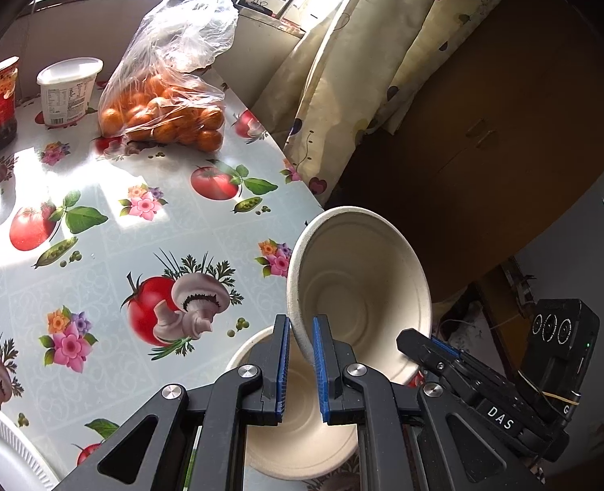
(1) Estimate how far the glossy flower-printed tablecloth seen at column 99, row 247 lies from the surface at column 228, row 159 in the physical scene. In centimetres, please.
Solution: Approximately 24 cm.
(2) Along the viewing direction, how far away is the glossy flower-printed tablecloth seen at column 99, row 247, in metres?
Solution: Approximately 0.18 m.
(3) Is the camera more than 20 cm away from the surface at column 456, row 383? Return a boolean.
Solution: False
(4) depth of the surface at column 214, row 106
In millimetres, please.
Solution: Approximately 316 mm.
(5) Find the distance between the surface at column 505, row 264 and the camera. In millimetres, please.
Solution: Approximately 862 mm.
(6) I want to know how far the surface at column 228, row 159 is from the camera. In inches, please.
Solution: Approximately 14 in.
